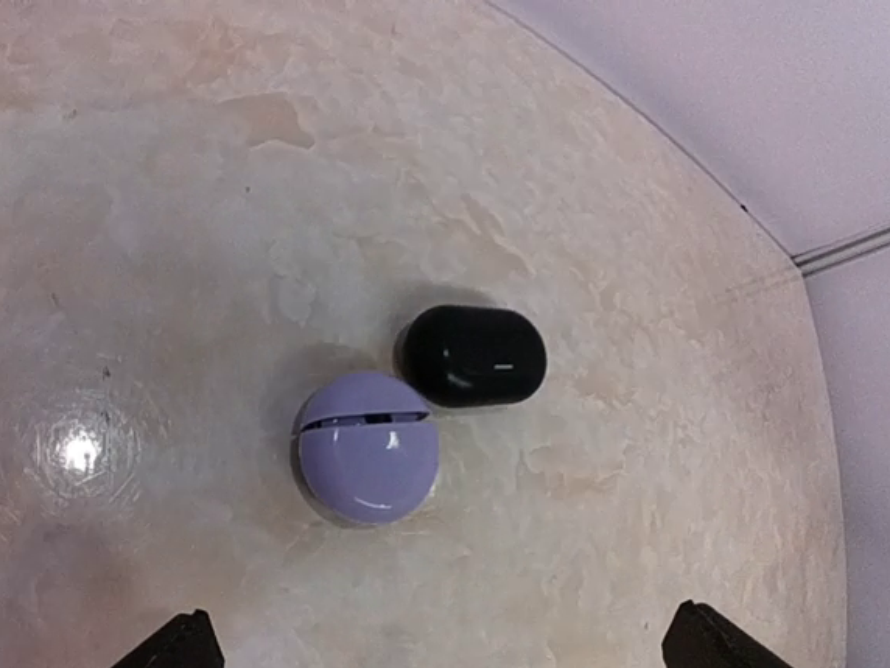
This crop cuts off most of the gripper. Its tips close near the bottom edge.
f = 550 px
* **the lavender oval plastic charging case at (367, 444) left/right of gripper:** left
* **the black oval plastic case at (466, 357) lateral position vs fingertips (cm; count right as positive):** 1.1
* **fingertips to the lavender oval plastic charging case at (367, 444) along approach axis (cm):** 8.0
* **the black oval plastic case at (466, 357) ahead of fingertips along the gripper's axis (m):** 0.119
